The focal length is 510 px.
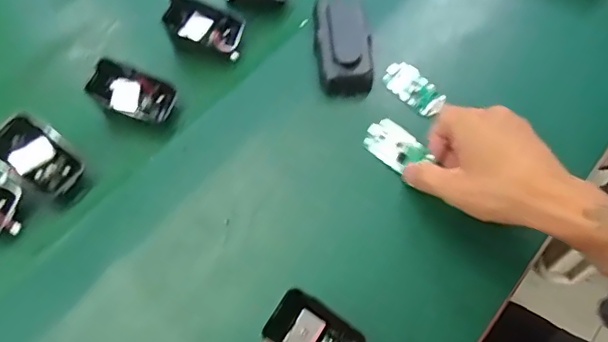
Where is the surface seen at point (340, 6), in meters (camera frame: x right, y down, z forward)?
(0.037, -0.159, 0.503)

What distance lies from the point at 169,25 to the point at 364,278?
0.287 meters

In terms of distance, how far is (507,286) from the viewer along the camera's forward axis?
0.397 m

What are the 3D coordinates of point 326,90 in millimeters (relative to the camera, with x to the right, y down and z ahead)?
(21, -73, 467)

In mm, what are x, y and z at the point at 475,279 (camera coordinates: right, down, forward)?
(142, 89, 409)

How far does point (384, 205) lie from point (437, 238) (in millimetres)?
52

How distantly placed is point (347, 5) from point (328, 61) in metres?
0.077

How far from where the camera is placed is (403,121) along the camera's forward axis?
46.9 centimetres

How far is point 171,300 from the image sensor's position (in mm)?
396

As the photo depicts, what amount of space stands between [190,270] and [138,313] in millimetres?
51

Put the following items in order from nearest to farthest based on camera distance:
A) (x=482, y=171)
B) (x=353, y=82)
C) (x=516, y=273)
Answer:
(x=482, y=171)
(x=516, y=273)
(x=353, y=82)

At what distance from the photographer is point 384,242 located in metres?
0.428

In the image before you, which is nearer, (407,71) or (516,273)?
(516,273)

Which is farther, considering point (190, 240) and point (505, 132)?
point (190, 240)

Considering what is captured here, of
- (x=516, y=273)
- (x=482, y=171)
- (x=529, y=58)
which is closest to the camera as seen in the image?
(x=482, y=171)

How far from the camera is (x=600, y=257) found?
0.337m

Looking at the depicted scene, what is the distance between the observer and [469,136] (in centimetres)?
37.2

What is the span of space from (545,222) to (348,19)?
10.53 inches

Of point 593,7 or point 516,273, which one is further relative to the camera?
point 593,7

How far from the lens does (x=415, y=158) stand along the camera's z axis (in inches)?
17.01

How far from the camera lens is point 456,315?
0.409 meters

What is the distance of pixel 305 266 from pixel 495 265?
0.515ft

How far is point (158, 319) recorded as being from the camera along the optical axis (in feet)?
1.304
